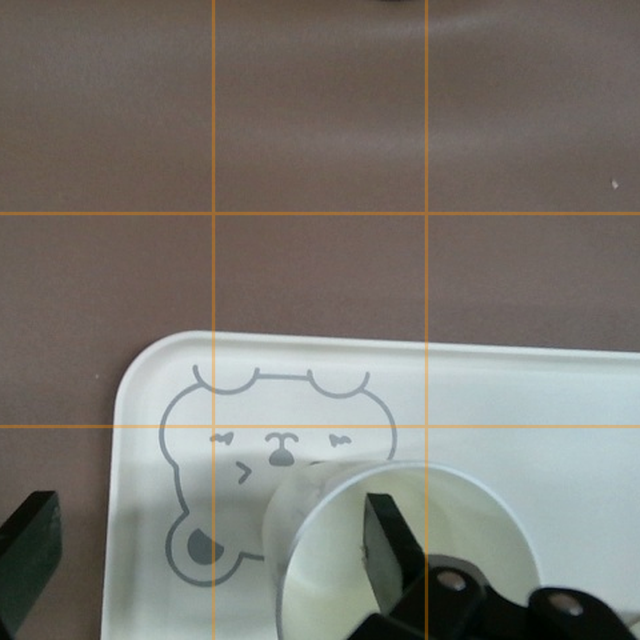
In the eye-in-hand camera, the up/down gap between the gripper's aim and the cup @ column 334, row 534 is 3.1 cm down.
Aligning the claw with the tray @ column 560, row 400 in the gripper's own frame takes 15.9 cm to the right and 2.0 cm up.
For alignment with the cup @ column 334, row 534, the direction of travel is right.
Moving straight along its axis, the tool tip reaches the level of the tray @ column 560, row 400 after 7.9 cm.
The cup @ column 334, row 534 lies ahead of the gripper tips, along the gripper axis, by 5.2 cm.
